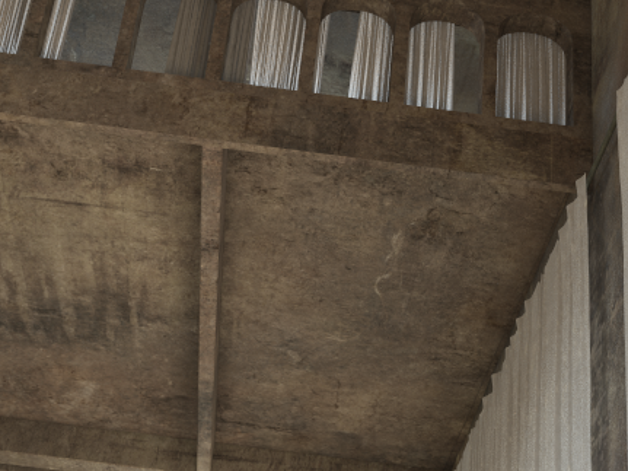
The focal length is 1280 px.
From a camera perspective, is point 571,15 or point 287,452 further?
point 287,452

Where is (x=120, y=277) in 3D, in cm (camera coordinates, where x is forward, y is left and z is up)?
(1492, 225, -49)

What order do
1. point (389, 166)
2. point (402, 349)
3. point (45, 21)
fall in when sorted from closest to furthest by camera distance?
point (389, 166) < point (45, 21) < point (402, 349)

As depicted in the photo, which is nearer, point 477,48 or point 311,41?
point 311,41

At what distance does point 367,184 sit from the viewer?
13127mm

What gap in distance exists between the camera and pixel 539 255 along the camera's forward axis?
544 inches

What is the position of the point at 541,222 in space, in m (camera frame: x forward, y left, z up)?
(13.37, -2.34, 0.12)

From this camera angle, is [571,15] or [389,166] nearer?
[389,166]

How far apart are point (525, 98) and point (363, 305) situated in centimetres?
324

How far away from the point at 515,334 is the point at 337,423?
423cm

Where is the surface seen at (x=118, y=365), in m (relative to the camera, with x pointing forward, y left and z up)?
(16.58, 2.54, -1.68)

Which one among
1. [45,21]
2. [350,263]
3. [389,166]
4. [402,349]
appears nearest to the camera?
[389,166]

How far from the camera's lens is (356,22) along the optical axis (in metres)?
17.3

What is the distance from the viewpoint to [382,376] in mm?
16206

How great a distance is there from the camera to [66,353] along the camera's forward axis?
648 inches

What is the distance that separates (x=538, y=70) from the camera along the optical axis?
1321 centimetres

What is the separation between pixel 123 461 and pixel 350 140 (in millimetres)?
7690

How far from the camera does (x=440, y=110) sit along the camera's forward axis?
1234 centimetres

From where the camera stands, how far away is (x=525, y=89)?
13093mm

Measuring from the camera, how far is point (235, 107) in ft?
39.8

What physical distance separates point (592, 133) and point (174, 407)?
755cm

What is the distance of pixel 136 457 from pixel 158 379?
5.58 feet

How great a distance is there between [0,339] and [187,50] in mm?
5357
